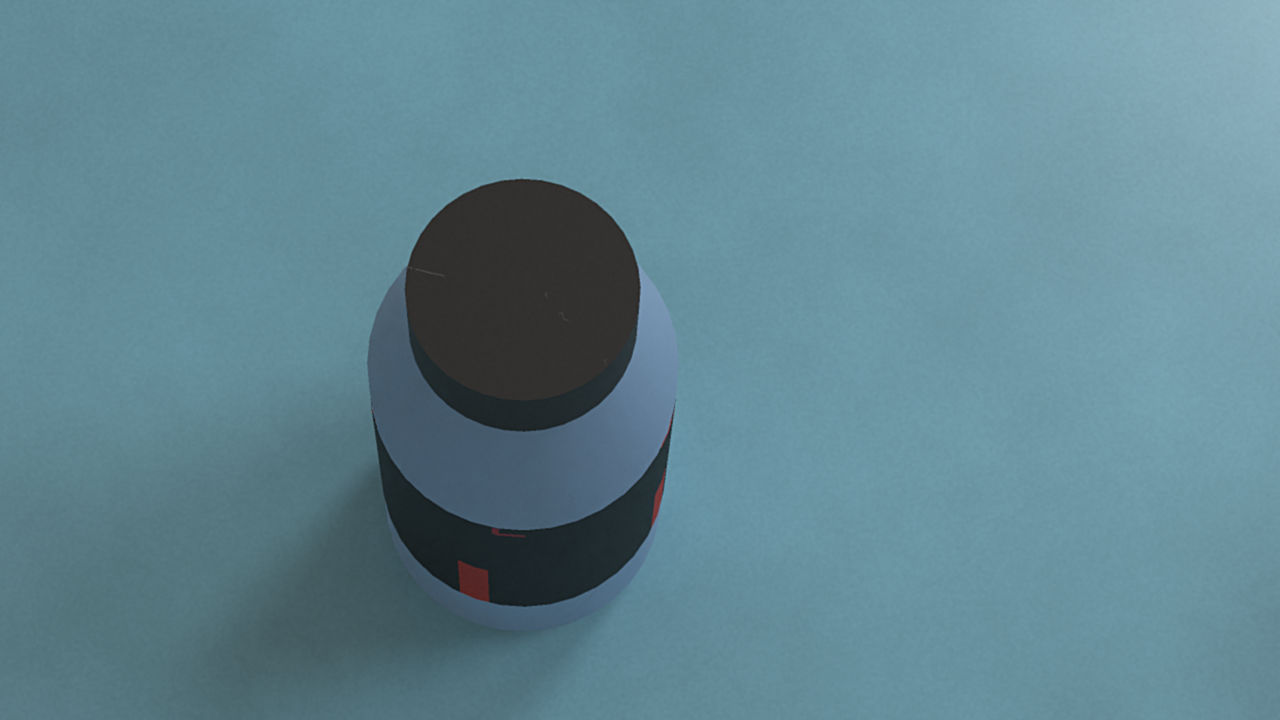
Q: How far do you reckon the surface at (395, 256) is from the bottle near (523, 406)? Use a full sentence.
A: The distance from the surface at (395, 256) to the bottle near (523, 406) is 4 inches.
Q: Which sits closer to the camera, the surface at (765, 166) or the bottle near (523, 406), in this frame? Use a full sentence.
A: Weighing the surface at (765, 166) against the bottle near (523, 406) for camera distance, the nearer is the bottle near (523, 406).
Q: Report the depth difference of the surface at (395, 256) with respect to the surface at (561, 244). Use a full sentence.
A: Along the viewing axis, the surface at (395, 256) lies beyond the surface at (561, 244) by 4 inches.
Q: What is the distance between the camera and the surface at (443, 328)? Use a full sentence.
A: Seen from the camera, the surface at (443, 328) lies at a depth of 17 inches.
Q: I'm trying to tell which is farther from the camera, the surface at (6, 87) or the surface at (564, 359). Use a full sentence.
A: In terms of distance to the camera, between the surface at (6, 87) and the surface at (564, 359) the larger belongs to the surface at (6, 87).
